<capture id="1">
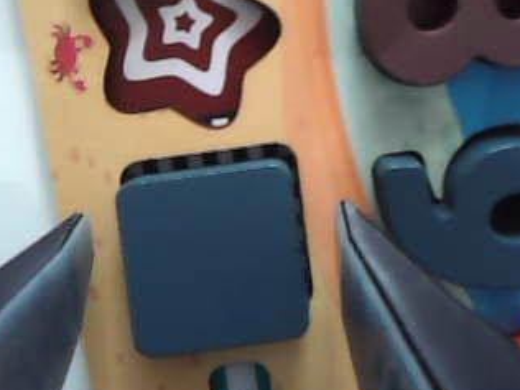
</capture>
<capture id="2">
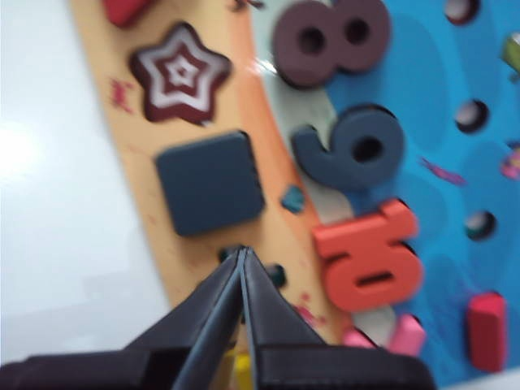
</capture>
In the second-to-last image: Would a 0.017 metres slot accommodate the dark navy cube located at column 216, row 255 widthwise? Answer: no
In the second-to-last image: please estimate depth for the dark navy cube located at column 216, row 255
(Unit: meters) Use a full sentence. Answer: The dark navy cube located at column 216, row 255 lies at roughly 0.138 metres from the camera.
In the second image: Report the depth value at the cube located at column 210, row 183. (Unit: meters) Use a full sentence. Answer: The depth of the cube located at column 210, row 183 is 0.130 metres.
